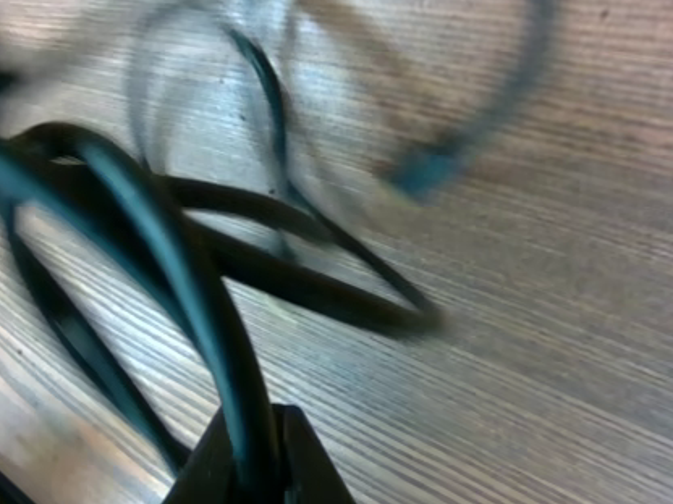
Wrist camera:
Report the depth value at the point at [615, 210]. Answer in a sentence.
I'd estimate 18.0cm.
I'd like the distance from the camera to the point at [60, 235]. Answer in a sentence.
That's 31.0cm.
How far would I have to move to get from the point at [457, 60] to the small plug at pixel [423, 175] in a straight line? Tell me briefly.
Looks like 4.2cm.
In terms of distance from the camera, does the small plug at pixel [423, 175] exceed the point at [558, 58]? True or false?
True
